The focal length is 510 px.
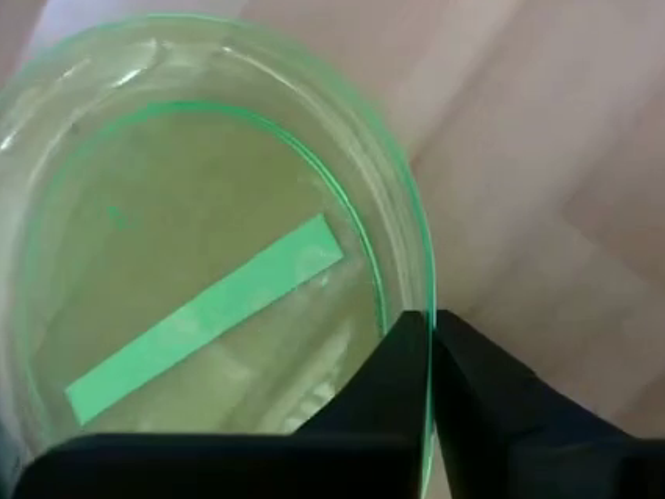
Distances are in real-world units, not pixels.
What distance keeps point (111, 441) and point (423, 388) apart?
4.4 cm

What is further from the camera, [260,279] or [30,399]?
[30,399]

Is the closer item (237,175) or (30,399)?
(237,175)

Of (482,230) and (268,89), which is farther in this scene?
(268,89)

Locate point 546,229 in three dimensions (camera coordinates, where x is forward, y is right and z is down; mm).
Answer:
(101, 44, -4)

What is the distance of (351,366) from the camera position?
0.395ft

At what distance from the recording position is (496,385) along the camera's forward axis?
69mm

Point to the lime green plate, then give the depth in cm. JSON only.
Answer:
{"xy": [171, 254], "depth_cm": 14.4}

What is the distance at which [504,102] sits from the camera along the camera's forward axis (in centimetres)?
10.4

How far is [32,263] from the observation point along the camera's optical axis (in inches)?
6.73

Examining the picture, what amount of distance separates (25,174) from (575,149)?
0.17 m

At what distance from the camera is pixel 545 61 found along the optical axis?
0.327 ft

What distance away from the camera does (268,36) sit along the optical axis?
130 mm

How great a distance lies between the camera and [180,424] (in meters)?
0.14

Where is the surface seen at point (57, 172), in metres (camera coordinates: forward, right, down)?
(0.165, -0.085, -0.024)

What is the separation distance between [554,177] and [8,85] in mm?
173

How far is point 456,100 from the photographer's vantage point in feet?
0.36
